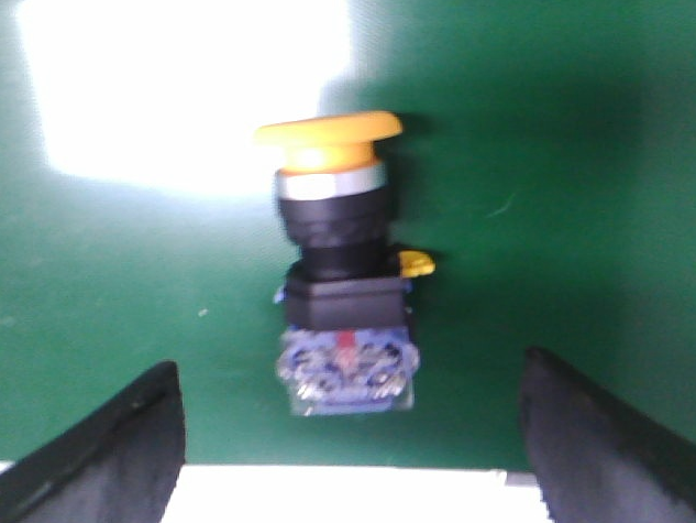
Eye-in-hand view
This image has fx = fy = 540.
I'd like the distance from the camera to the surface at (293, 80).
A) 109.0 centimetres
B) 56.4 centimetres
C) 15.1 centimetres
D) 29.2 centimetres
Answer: C
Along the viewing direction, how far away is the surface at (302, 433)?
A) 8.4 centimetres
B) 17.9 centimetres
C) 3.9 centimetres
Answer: B
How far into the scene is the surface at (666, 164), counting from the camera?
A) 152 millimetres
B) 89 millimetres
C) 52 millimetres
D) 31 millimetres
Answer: A
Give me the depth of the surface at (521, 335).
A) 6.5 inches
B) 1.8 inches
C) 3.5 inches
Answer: A
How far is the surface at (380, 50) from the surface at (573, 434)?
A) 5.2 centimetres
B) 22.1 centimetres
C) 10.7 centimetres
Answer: C
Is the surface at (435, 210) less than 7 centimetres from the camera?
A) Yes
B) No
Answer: B
